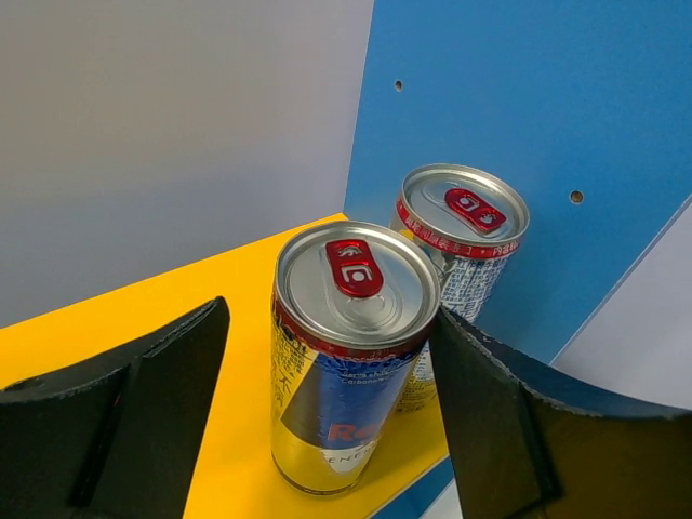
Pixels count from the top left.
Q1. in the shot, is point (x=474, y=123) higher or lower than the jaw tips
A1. higher

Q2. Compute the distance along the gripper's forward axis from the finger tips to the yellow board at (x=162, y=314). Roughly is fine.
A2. 61 millimeters

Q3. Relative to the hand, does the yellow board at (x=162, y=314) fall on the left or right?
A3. left

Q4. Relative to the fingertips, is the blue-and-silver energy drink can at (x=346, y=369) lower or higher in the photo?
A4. lower

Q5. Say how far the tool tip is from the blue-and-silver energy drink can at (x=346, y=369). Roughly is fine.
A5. 34 millimeters

